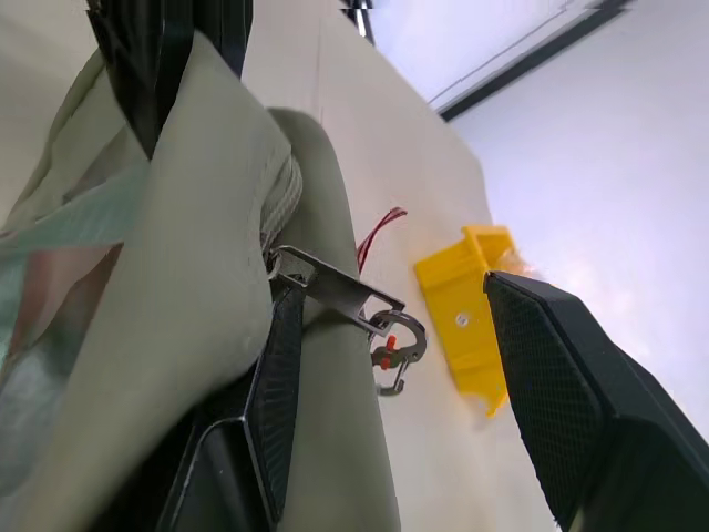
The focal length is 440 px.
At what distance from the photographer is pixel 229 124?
86 mm

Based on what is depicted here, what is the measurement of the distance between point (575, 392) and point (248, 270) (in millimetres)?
55

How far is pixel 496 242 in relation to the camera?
472 millimetres

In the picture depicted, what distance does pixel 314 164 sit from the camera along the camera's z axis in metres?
0.125

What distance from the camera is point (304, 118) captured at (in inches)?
5.22

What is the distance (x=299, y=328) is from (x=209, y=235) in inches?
1.40

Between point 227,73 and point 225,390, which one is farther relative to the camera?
point 227,73

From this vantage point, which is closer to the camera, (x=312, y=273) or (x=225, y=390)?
(x=225, y=390)

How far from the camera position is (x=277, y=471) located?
0.227 feet

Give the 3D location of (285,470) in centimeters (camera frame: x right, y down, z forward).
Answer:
(-1.1, 3.4, 7.3)

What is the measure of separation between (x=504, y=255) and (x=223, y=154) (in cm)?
43.3

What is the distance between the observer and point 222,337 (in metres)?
0.063

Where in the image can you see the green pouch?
(199, 276)

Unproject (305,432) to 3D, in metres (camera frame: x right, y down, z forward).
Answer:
(-0.009, 0.035, 0.092)

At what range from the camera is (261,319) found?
0.236 ft

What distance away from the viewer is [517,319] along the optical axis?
82mm

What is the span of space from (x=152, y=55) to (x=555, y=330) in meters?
0.099
